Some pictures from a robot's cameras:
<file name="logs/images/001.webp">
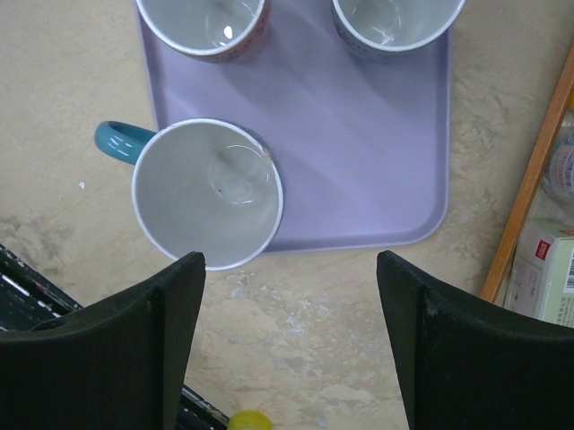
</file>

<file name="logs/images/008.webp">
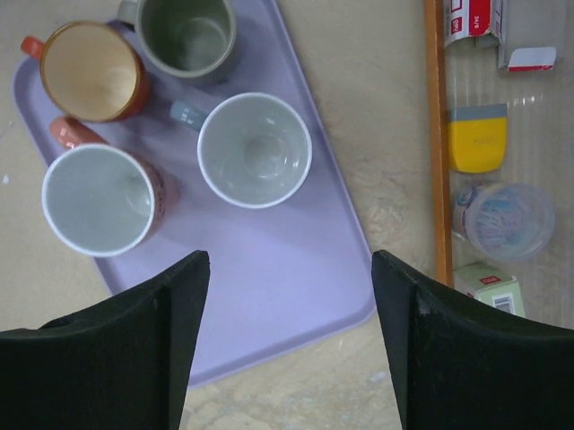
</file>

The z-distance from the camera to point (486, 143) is 0.28 meters.
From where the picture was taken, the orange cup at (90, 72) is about 0.24 meters away.
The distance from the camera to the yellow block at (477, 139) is 0.28 meters.
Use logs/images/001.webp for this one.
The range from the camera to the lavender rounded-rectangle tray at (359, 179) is 0.28 meters.
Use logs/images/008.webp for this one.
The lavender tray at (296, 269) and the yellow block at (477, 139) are 0.18 meters apart.
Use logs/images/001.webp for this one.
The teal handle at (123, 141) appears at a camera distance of 0.19 meters.
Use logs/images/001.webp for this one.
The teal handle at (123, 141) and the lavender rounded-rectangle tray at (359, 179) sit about 0.17 meters from each other.
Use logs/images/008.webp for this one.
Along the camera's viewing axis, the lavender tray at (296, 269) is 0.31 meters out.
